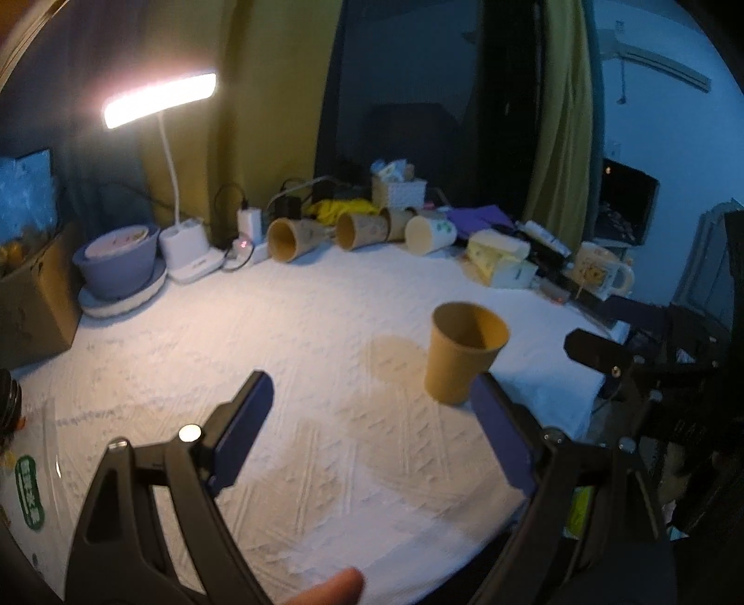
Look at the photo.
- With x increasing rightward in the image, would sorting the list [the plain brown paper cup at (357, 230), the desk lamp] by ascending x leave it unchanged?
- No
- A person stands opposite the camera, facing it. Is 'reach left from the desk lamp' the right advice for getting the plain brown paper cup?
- Yes
